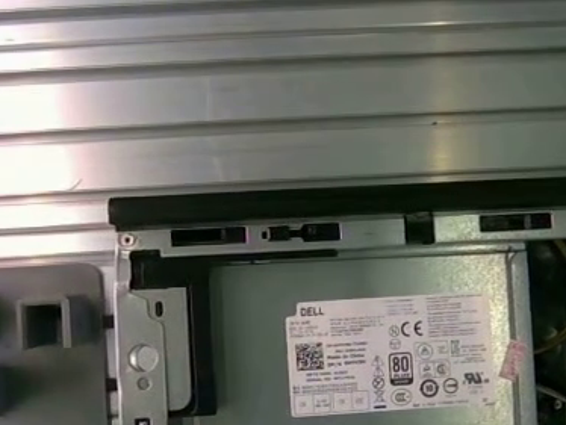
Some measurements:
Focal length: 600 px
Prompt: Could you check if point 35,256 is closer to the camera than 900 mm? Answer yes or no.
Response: Yes.

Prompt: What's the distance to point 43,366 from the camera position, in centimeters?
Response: 35 cm, roughly.

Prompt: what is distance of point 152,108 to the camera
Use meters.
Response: The depth is 0.39 m.

